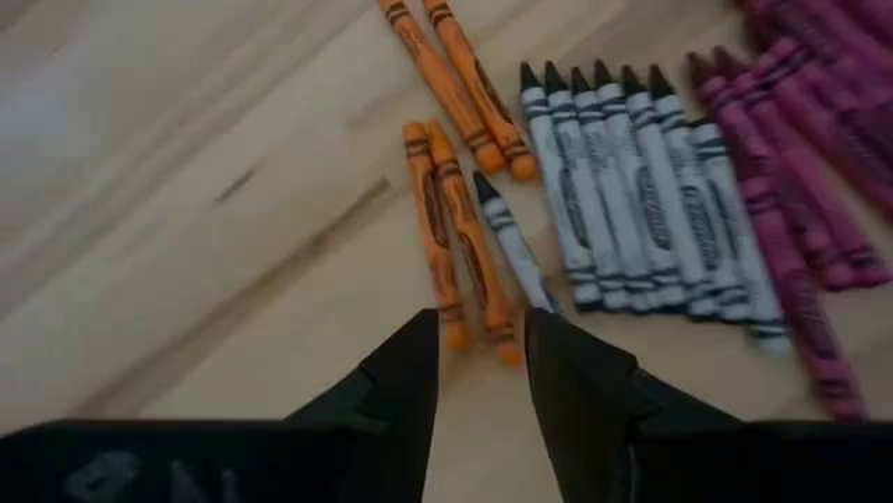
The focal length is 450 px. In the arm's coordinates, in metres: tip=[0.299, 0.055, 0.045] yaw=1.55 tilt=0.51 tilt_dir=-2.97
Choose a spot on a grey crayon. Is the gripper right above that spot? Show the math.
Grey crayon: at (509, 242)
Where the gripper would land: (495, 331)
Offset right in the image ≈ 0.005 m
Offset up in the image ≈ 0.030 m
Image right, in the arm's axes = (cos(yaw), sin(yaw)) = (cos(1.55), sin(1.55)) = (0.021, 1.000)
Image up, in the arm's axes = (-sin(yaw), cos(yaw)) = (-1.000, 0.021)
Move = offset right * image right + offset up * image up = 0.005 * (0.021, 1.000) + 0.030 * (-1.000, 0.021) = (-0.030, 0.006) m
Target = tip + move = (0.299, 0.055) + (-0.030, 0.006) = (0.269, 0.061) m
Length of the move = sqrt((-0.030)^2 + 0.006^2) = 0.031 m
Lined up (within 0.02 m)? 0.031 >= 0.02, so no
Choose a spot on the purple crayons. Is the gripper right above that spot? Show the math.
Purple crayons: at (809, 168)
Where the gripper would land: (495, 331)
Offset right in the image ≈ 0.105 m
Offset up in the image ≈ 0.052 m
Image right, in the arm's axes = (cos(yaw), sin(yaw)) = (cos(1.55), sin(1.55)) = (0.021, 1.000)
Image up, in the arm's axes = (-sin(yaw), cos(yaw)) = (-1.000, 0.021)
Move = offset right * image right + offset up * image up = 0.105 * (0.021, 1.000) + 0.052 * (-1.000, 0.021) = (-0.050, 0.106) m
Target = tip + move = (0.299, 0.055) + (-0.050, 0.106) = (0.249, 0.161) m
Length of the move = sqrt((-0.050)^2 + 0.106^2) = 0.117 m
Lined up (within 0.02 m)? 0.117 >= 0.02, so no
